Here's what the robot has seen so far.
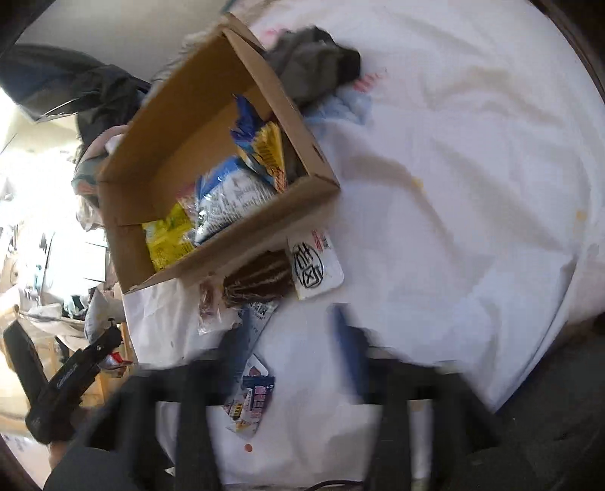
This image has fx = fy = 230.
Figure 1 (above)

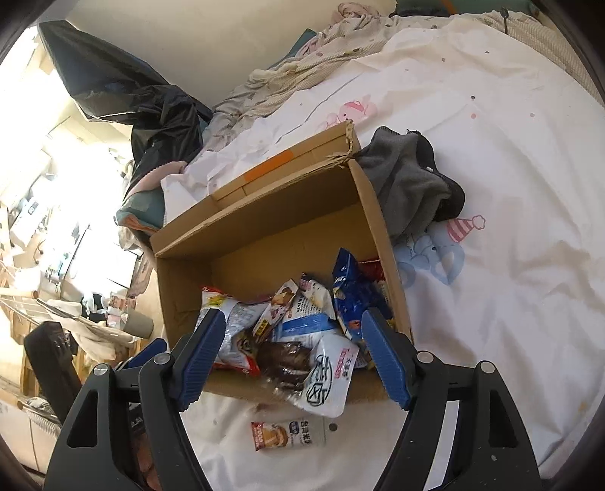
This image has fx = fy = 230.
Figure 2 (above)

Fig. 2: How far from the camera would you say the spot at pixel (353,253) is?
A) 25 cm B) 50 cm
A
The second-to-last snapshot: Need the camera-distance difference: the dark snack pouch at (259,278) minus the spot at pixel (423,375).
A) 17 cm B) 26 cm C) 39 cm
A
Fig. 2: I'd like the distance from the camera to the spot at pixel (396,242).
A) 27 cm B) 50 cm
A
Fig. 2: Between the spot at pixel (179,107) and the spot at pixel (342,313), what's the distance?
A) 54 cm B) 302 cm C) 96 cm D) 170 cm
C
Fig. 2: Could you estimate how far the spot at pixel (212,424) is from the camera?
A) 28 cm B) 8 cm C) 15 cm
A
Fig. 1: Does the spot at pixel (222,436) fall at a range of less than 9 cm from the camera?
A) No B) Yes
A
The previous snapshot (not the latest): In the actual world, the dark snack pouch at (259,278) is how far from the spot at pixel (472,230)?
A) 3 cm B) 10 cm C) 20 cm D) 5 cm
C
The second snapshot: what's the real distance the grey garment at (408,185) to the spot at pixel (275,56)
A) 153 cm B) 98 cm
A
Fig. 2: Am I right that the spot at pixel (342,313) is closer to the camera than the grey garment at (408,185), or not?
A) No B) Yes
B
